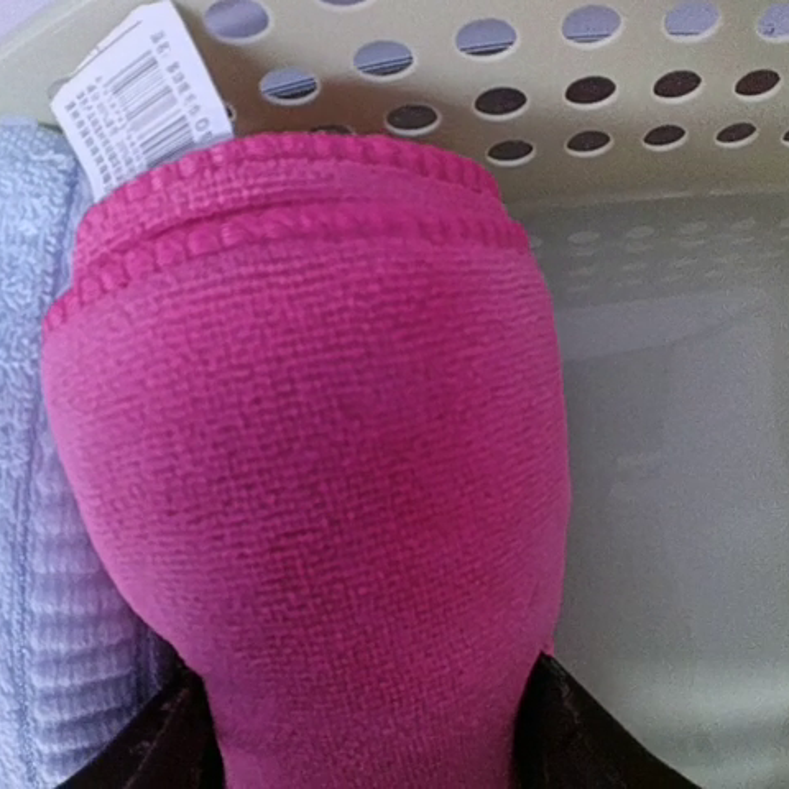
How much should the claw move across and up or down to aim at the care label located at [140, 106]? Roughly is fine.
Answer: 3 cm to the left, then 10 cm up
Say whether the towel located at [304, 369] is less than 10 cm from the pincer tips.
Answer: Yes
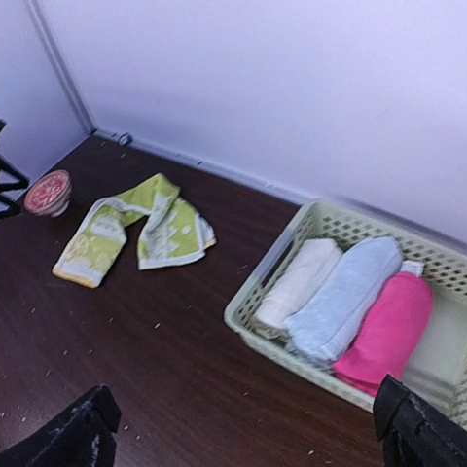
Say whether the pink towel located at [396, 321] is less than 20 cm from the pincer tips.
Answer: No
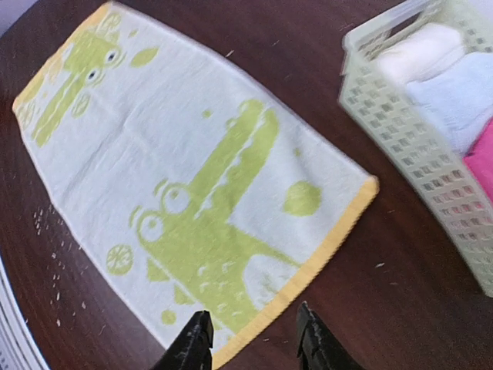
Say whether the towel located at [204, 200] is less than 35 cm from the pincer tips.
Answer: Yes
